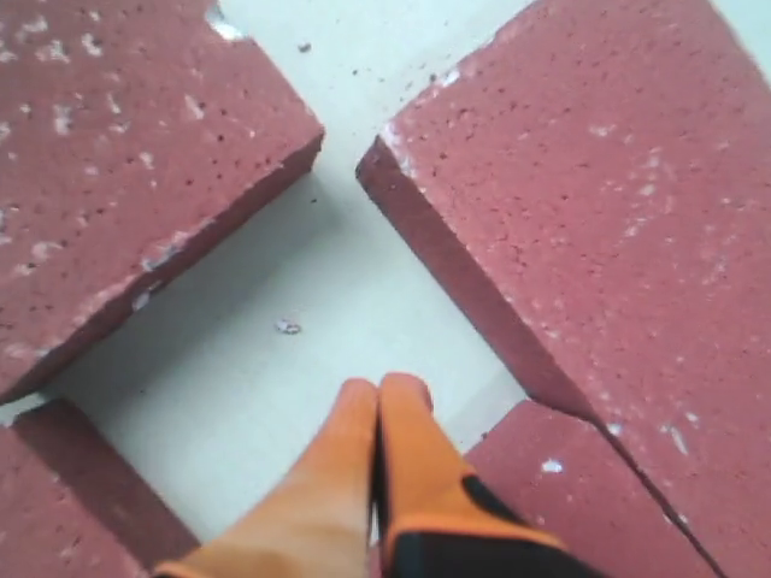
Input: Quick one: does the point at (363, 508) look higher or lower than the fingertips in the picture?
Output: lower
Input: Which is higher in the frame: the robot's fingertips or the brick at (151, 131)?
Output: the brick at (151, 131)
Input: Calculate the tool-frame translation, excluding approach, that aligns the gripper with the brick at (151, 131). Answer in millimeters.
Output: left 61 / up 49
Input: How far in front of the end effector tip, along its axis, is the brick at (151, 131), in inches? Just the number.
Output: 2.4
